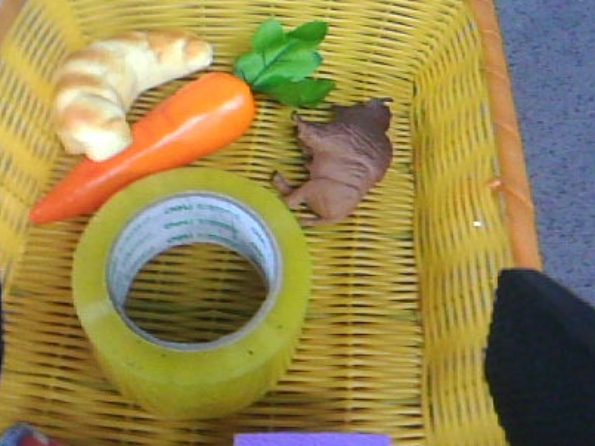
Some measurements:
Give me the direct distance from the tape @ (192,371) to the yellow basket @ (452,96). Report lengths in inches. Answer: The distance is about 8.7 in.
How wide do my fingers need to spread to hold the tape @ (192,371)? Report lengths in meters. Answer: It's about 0.108 m across.
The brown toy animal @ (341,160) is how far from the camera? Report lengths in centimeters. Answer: 40.6 cm.
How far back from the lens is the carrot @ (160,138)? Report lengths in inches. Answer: Around 16.0 in.
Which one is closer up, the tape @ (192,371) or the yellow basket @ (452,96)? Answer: It's the tape.
